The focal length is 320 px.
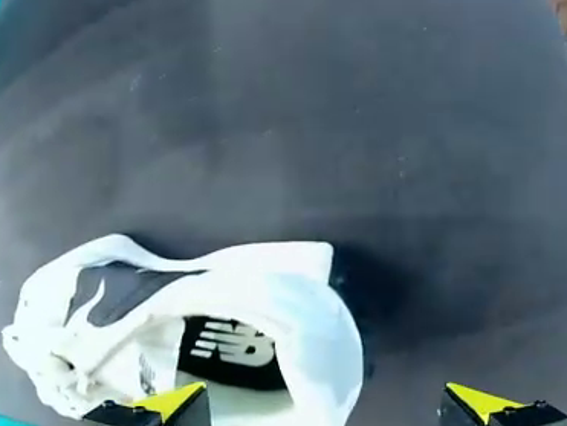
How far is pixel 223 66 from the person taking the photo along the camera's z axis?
0.701 feet

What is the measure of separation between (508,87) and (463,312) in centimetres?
17.5

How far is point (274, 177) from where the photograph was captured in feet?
0.70

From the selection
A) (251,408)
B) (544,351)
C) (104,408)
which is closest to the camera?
(104,408)

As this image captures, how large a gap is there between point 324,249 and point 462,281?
103mm

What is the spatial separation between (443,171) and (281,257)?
122 millimetres

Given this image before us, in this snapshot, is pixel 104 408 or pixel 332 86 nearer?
pixel 104 408

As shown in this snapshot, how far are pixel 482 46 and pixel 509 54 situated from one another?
0.03 meters

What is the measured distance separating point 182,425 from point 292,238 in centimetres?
15.0

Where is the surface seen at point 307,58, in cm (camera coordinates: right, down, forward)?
(1.4, -10.8, 20.6)

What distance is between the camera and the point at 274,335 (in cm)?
11.7

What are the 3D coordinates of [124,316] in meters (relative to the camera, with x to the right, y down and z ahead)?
(-0.076, 0.045, 0.133)

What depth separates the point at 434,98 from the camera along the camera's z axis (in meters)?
0.20

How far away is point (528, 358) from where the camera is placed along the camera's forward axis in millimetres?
192

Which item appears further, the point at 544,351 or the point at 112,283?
the point at 544,351

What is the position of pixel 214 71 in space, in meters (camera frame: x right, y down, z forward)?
(-0.051, -0.103, 0.215)

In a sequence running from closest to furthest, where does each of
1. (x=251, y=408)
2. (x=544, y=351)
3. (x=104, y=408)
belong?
(x=104, y=408) < (x=251, y=408) < (x=544, y=351)

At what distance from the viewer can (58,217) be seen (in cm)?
23.9

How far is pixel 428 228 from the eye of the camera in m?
0.20

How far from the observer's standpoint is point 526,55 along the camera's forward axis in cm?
18.2

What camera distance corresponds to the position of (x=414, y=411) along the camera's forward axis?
8.17 inches

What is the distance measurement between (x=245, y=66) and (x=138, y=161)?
0.10 m

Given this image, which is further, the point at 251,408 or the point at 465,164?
the point at 465,164
